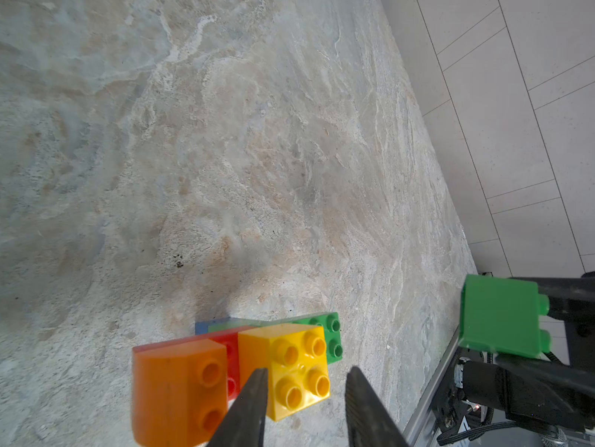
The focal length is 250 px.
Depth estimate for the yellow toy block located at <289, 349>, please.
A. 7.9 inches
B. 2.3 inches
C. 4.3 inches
C. 4.3 inches
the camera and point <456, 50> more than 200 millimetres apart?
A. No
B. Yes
B. Yes
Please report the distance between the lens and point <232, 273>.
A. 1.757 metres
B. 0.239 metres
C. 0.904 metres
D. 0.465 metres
B. 0.239 metres
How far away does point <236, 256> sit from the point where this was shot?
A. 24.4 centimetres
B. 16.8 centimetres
A. 24.4 centimetres
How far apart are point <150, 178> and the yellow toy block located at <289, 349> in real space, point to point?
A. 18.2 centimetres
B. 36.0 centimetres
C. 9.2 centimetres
A. 18.2 centimetres
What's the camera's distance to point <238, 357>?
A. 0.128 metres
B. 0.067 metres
A. 0.128 metres
